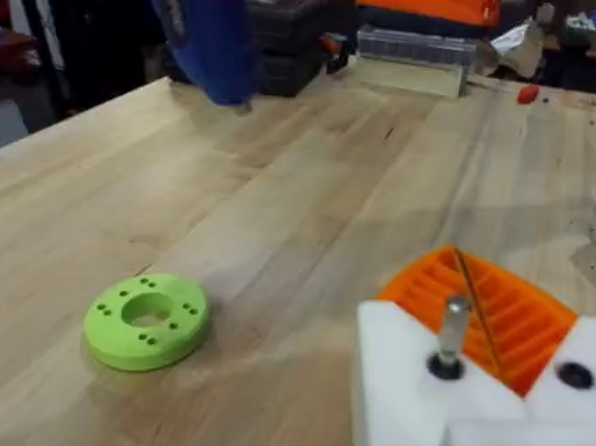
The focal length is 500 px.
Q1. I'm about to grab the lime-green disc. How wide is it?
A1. Approx. 87 millimetres.

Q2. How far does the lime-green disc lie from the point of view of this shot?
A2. Approx. 387 millimetres.

